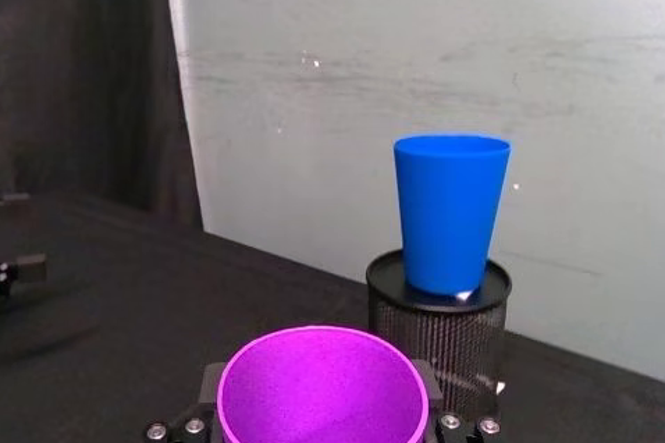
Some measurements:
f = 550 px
Operator: narrower than 2 cm, the blue cup at 450,174?
Robot: Nope
Operator: Whats the length of the blue cup at 450,174
Tell me briefly.
Robot: close to 9.5 cm
Operator: Determine whether the purple cup at 323,407 or the blue cup at 450,174 is closer to the camera. Tell me briefly.
Robot: the purple cup
